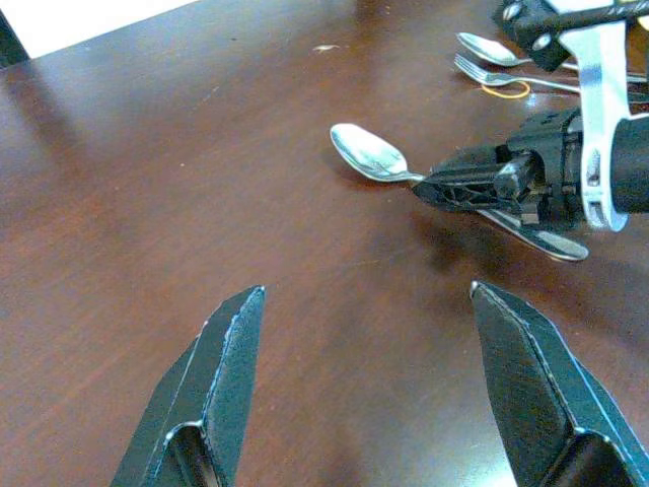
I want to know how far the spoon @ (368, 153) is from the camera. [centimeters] 31.2 centimeters
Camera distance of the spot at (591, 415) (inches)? 2.6 inches
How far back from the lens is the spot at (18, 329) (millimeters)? 229 millimeters
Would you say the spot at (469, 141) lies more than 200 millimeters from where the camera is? yes
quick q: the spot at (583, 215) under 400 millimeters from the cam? yes
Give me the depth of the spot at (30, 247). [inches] 10.8 inches
